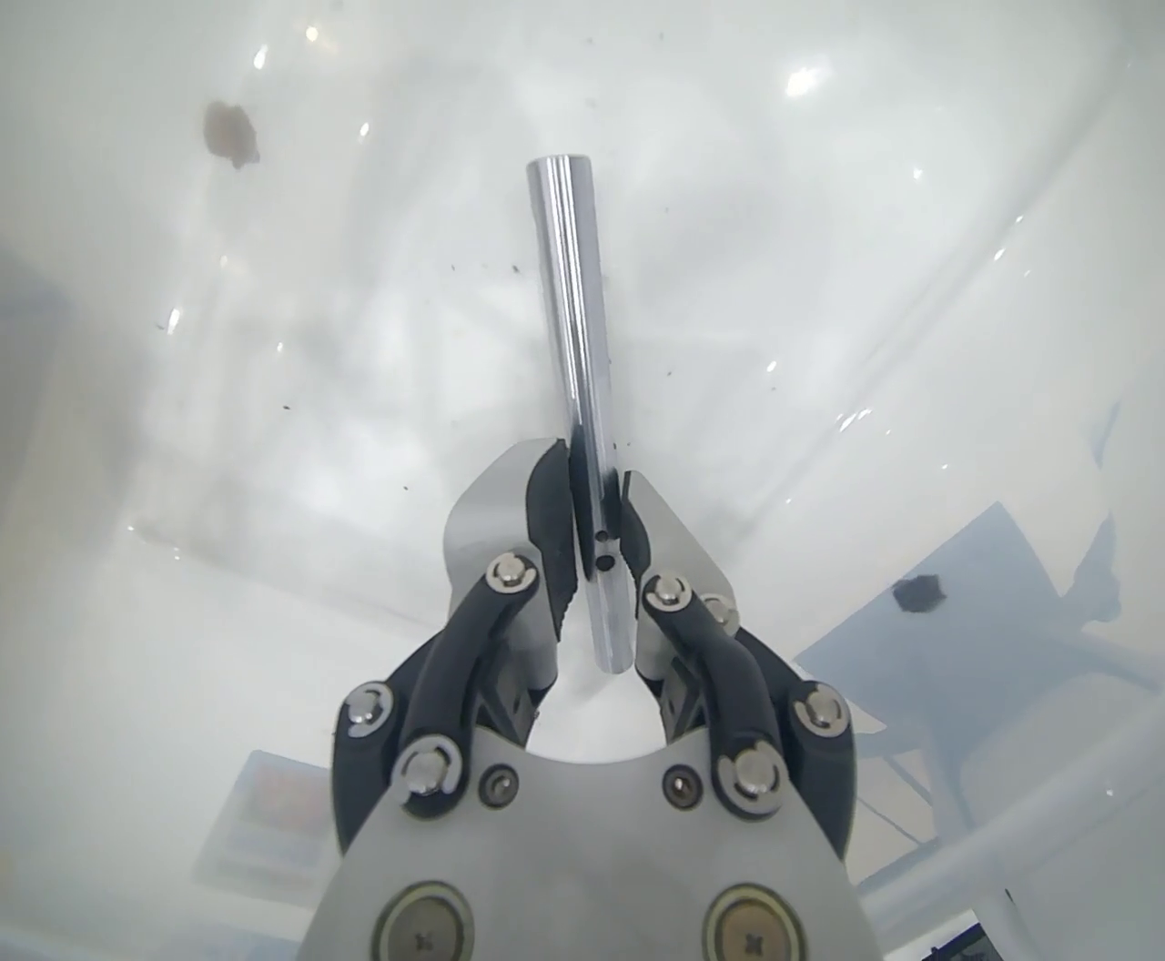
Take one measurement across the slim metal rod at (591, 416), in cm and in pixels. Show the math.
Actual size: about 15.7 cm
Edge pixels: (557, 156), (625, 670)
Size in the image = sqrt((625 - 557)^2 + (670 - 156)^2) = 518 px
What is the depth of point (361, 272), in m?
0.117
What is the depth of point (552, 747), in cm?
20.3
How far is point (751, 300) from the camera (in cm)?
12.6
